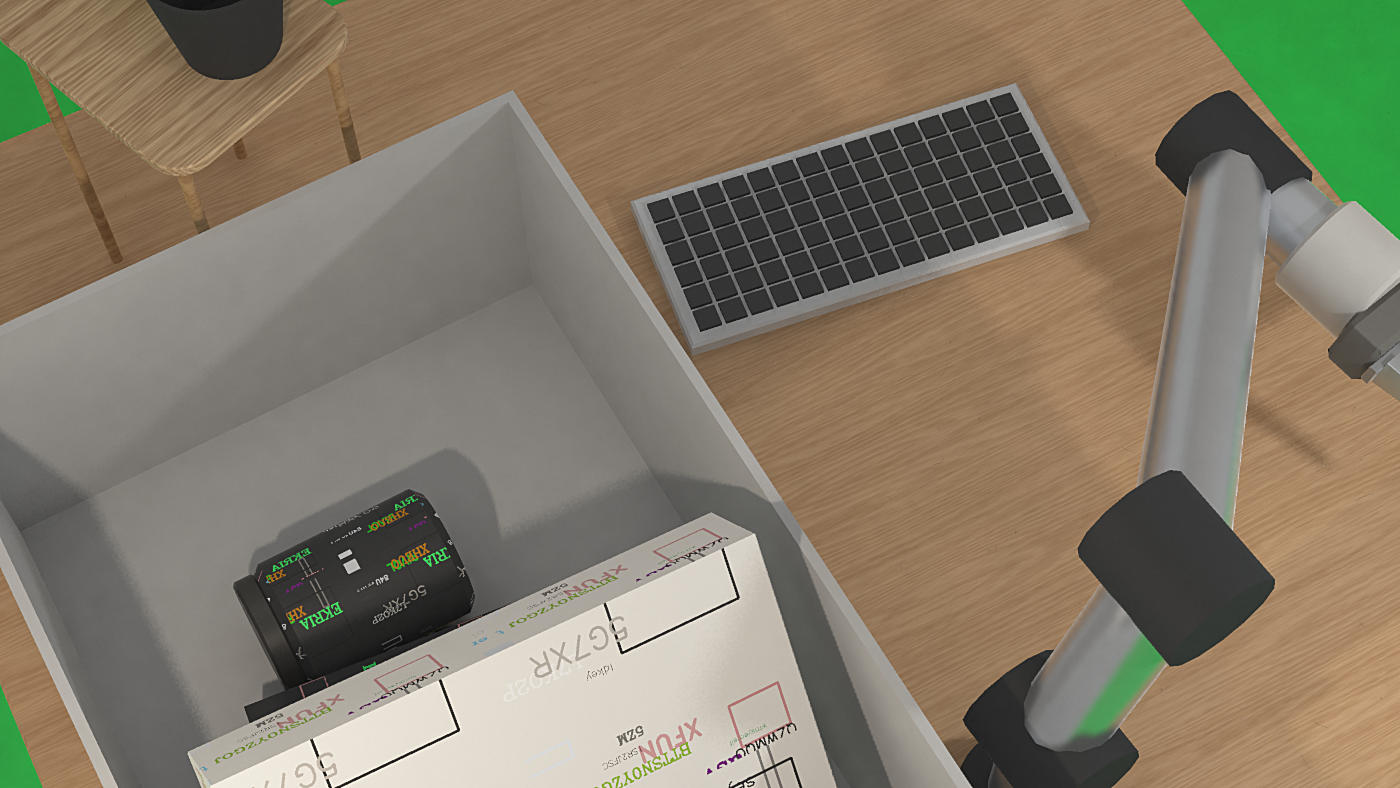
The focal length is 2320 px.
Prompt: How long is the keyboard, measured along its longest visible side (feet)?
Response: 1.0 feet.

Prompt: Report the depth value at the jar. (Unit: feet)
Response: 4.7 feet.

